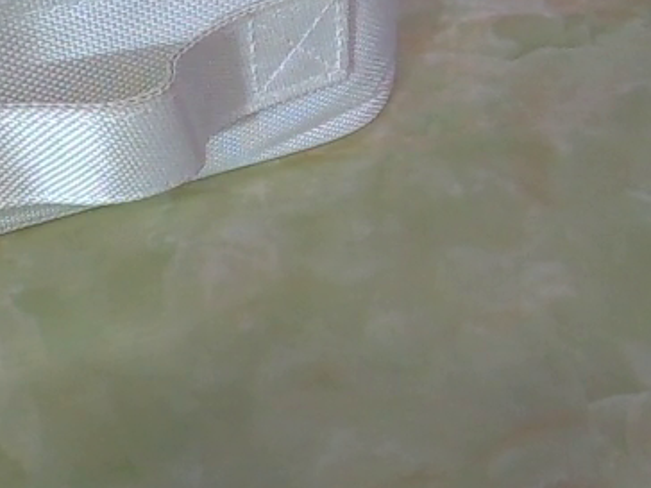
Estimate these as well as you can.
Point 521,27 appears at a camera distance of 28cm.
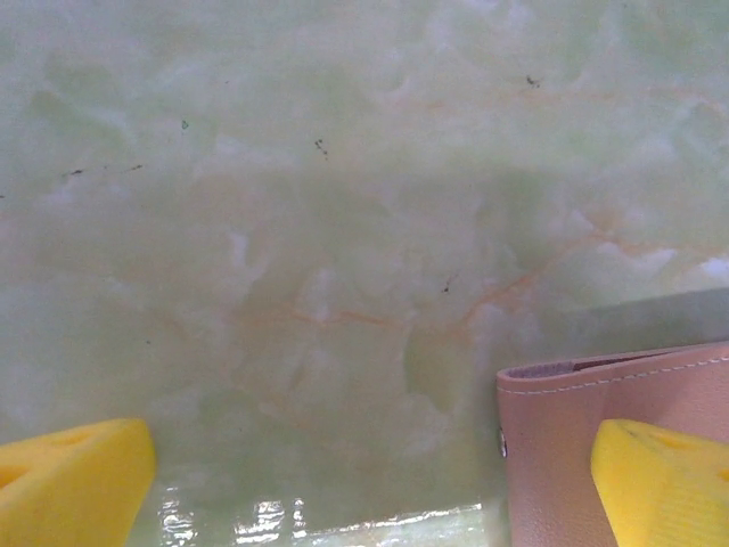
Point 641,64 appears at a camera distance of 11cm.
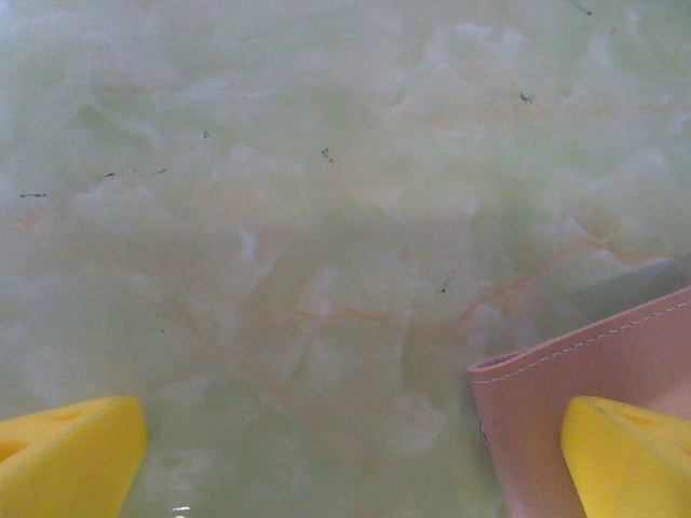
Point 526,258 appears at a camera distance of 11cm.
